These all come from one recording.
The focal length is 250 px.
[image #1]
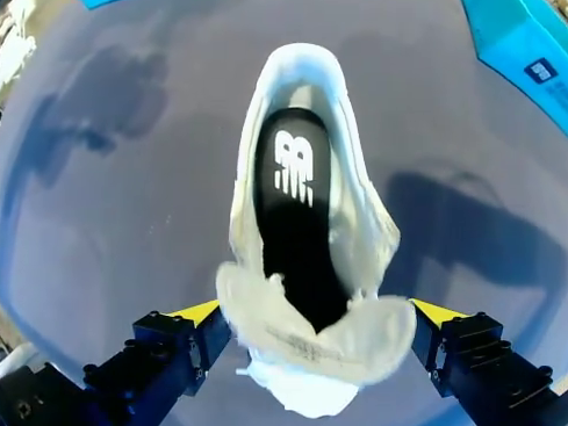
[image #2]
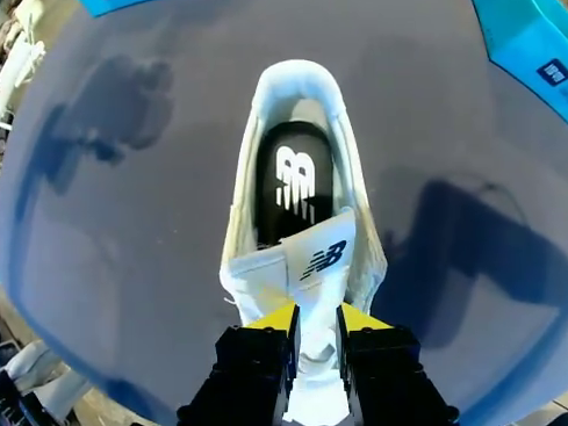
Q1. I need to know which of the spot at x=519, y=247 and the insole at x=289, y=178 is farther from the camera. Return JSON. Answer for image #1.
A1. {"value": "spot at x=519, y=247"}

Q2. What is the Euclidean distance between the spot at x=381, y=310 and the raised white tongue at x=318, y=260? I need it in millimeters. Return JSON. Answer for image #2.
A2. {"value_mm": 144}

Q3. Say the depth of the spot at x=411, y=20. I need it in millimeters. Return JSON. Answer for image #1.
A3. {"value_mm": 243}

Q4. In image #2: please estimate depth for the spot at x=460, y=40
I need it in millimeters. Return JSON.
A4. {"value_mm": 225}

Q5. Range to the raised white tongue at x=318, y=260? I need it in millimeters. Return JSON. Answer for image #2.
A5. {"value_mm": 116}

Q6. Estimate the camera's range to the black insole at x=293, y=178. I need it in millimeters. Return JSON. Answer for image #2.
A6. {"value_mm": 184}

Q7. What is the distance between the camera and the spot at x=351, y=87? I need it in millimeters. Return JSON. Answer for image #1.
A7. {"value_mm": 232}

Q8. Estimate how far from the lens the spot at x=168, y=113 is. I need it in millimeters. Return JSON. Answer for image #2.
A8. {"value_mm": 237}

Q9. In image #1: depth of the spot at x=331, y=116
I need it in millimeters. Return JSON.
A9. {"value_mm": 147}

